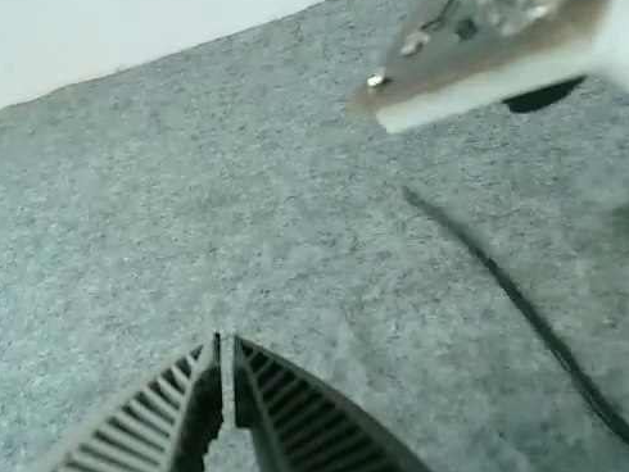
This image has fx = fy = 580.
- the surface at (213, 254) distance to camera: 31.0 centimeters
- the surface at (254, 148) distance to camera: 35.8 centimeters
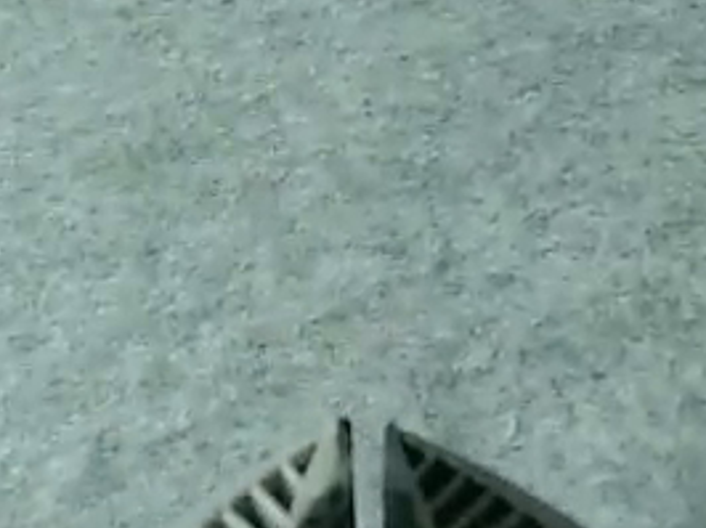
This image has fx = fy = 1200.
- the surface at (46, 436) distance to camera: 29.0 centimeters
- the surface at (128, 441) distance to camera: 28.0 centimeters
